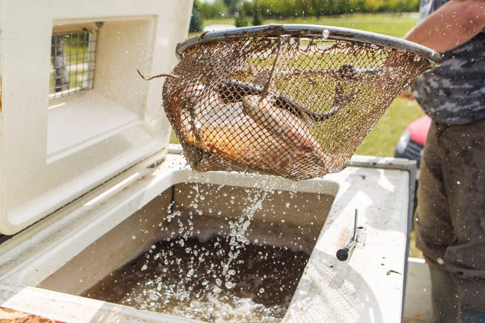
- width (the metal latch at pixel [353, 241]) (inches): 1.3
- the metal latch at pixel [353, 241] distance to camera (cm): 162.1
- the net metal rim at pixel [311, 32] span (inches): 19.3
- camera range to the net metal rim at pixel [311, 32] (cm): 135.3
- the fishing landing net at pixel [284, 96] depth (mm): 1492
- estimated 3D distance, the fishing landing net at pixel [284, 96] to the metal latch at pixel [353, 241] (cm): 37.4
